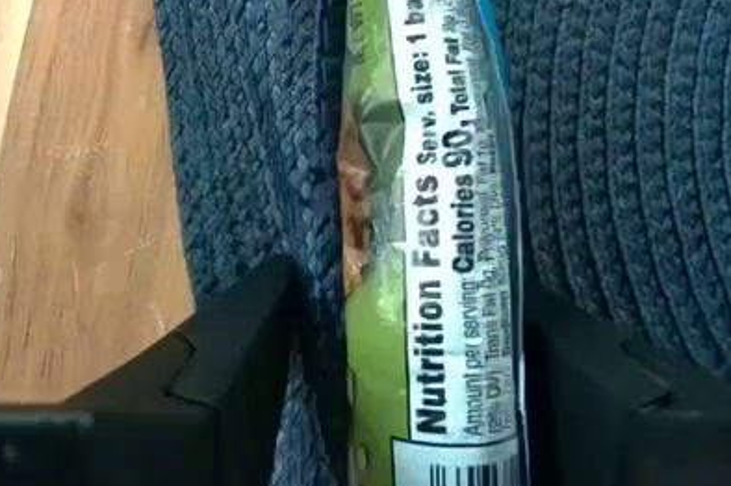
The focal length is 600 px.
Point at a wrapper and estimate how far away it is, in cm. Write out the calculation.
Location: (429, 197)
Edge pixels: (342, 185), (514, 178)
Size in pixels = √((514 - 342)² + (185 - 178)²) = 172 px
Real size ≈ 2.2 cm
Depth = focal length · real size / size in pixels = 600 · 2.2 / 172 = 7.7 cm
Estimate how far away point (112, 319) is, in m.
0.109
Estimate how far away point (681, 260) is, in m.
0.101
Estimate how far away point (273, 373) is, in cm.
8.4
